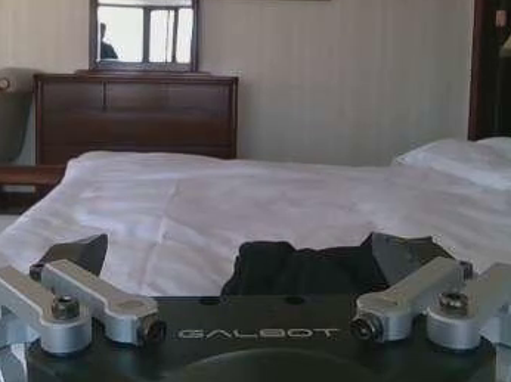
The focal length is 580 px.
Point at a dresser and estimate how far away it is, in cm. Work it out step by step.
Location: (182, 112)
Endpoints: (36, 118), (235, 113)
Size in pixels = √((235 − 36)² + (118 − 113)²) = 199 px
Actual size ≈ 111.3 cm
Depth = focal length × actual size ÷ size in pixels = 580 × 111.3 ÷ 199 = 324.4 cm
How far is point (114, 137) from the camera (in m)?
3.25
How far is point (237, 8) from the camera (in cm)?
370.2
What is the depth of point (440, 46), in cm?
373.1
